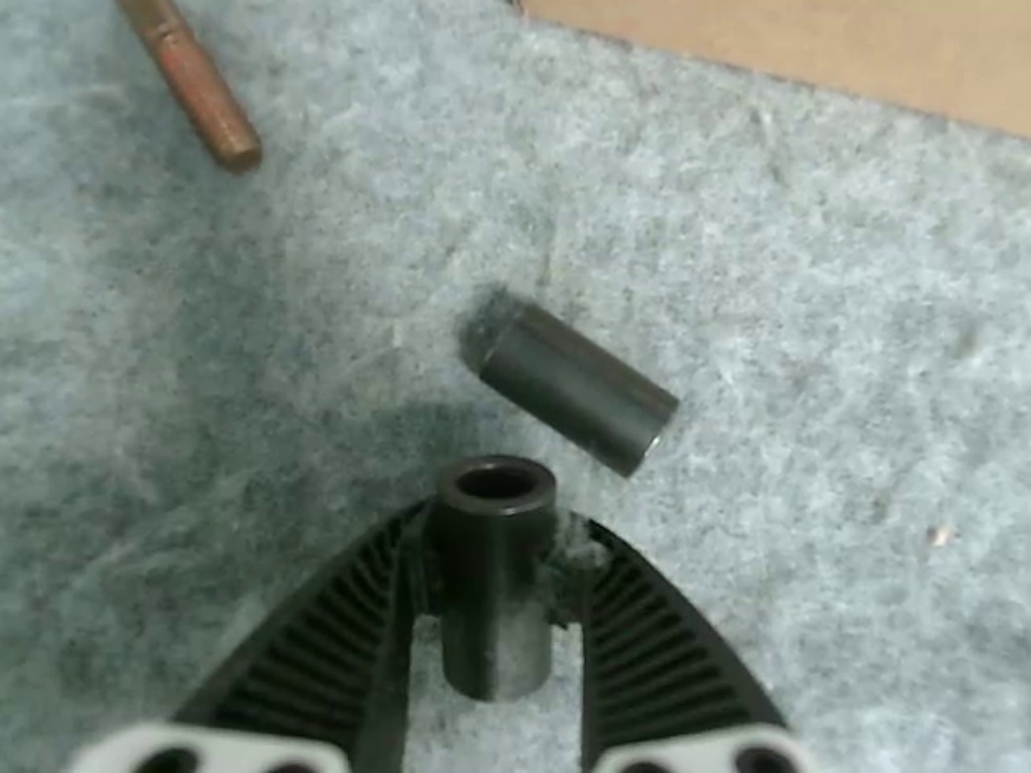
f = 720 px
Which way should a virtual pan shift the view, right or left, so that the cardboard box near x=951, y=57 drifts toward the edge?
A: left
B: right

A

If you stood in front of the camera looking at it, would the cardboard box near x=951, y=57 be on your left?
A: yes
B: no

A

